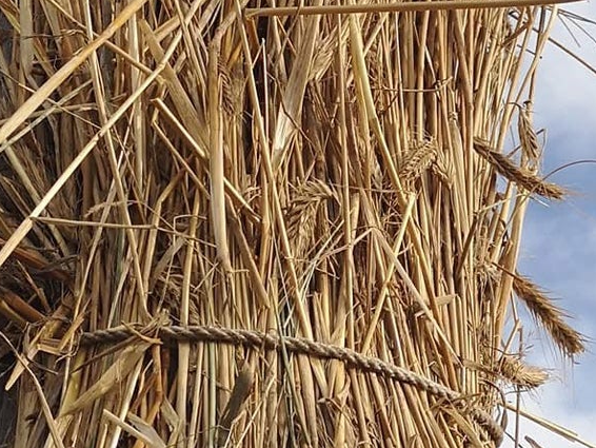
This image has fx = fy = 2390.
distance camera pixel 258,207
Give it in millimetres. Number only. 1704
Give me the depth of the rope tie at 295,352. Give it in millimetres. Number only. 1657
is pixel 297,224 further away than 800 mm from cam Yes.
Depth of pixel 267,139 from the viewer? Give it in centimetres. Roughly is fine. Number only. 174
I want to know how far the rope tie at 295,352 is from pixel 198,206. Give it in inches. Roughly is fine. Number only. 5
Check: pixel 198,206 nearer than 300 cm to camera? Yes.
